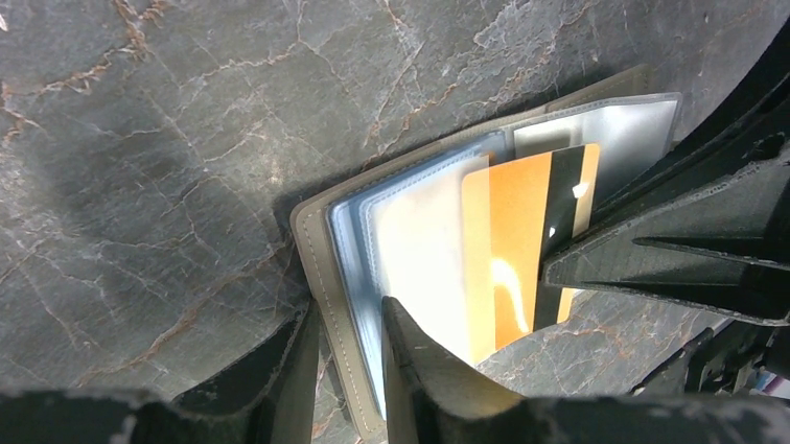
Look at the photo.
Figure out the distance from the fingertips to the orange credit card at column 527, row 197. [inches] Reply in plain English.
My estimate: 3.0 inches.
